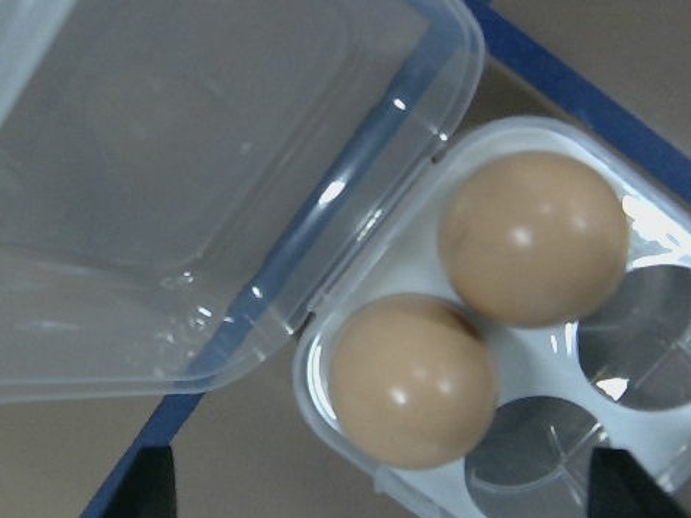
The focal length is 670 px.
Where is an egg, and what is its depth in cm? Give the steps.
Position in the image: (411, 369)
Endpoints: (398, 295), (424, 467)
Span in the image = √((424 − 398)² + (467 − 295)²) = 174 px
True span ≈ 4.0 cm
Distance = focal length × true span ÷ span in the image = 670 × 4.0 ÷ 174 = 15.4 cm
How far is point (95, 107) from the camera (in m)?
0.194
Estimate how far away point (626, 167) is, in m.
0.181
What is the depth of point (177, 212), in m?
0.201
